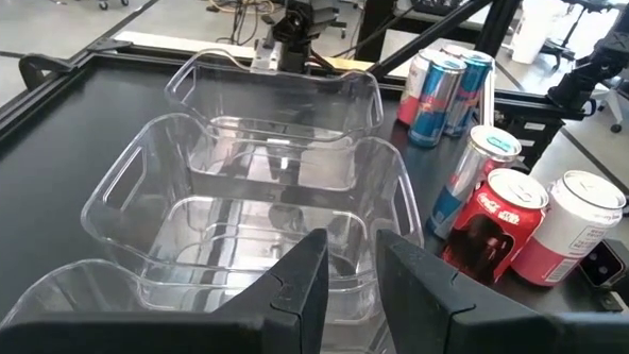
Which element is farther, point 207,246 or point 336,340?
point 207,246

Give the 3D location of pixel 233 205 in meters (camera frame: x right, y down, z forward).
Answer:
(-0.095, 0.034, 0.407)

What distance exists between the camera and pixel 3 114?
49.8cm

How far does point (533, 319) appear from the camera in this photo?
1.57 inches

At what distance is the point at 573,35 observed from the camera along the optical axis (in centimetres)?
346.0

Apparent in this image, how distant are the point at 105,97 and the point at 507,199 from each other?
59.9 cm

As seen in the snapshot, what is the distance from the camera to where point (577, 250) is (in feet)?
1.06

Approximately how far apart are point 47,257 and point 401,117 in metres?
0.52

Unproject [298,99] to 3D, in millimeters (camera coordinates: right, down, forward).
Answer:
(-26, -125, 559)

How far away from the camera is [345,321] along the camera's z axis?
310 mm

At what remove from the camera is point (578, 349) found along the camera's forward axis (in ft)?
0.11

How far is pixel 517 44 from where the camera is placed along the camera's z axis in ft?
11.23

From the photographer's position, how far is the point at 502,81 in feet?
9.72

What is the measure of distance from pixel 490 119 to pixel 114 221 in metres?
0.60

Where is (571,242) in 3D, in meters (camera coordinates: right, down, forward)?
(0.248, 0.064, 0.320)

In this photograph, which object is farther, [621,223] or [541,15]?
[541,15]

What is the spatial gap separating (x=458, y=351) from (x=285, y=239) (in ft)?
1.07

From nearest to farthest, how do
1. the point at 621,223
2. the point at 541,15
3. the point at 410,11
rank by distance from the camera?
the point at 410,11 < the point at 621,223 < the point at 541,15

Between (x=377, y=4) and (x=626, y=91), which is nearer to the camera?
(x=377, y=4)

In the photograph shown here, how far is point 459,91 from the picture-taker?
22.01 inches

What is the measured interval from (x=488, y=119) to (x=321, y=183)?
363mm

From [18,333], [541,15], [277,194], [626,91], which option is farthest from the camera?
[541,15]

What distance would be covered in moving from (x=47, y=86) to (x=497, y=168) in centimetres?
67.1
